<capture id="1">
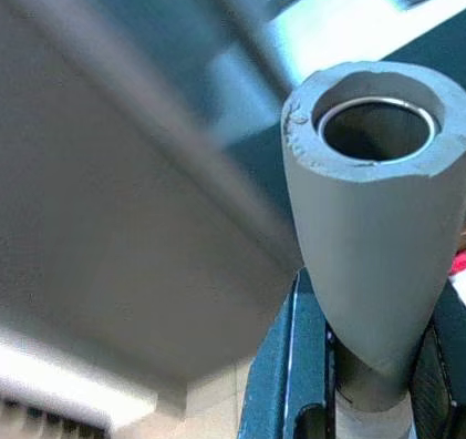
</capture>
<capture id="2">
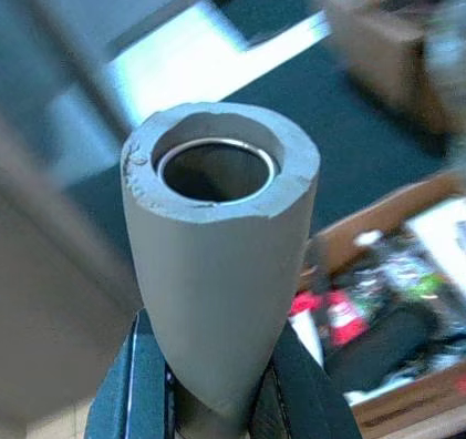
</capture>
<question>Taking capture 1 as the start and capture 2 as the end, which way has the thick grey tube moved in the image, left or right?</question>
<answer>left</answer>
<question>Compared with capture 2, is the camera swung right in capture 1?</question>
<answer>no</answer>
